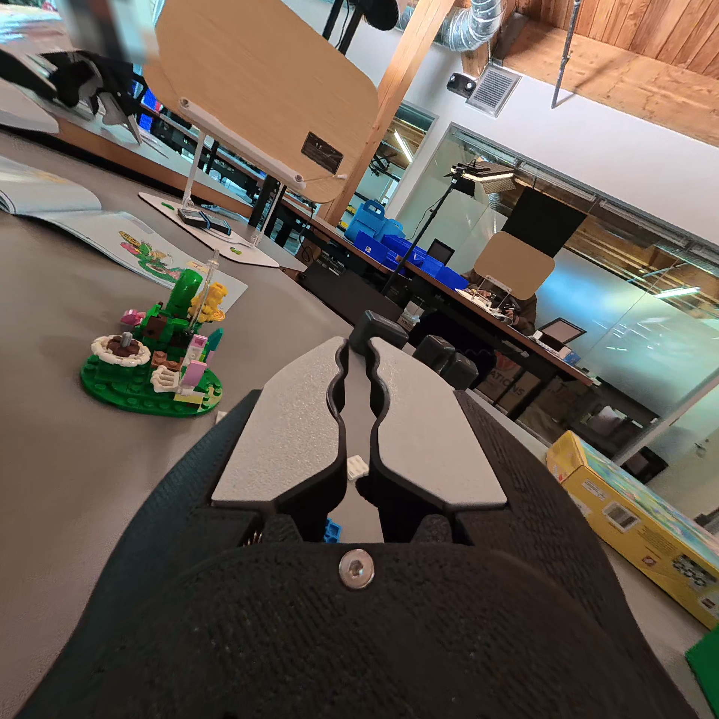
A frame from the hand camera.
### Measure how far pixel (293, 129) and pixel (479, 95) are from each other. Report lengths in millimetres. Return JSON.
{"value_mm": 4106}

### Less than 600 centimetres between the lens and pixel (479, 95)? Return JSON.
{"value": true}

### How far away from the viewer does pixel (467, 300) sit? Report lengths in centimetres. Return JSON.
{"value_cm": 163.2}

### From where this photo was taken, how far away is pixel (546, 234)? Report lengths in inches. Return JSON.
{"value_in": 55.9}

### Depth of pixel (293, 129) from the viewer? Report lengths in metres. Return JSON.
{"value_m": 0.525}

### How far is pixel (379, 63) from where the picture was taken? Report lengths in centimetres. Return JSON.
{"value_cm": 355.9}

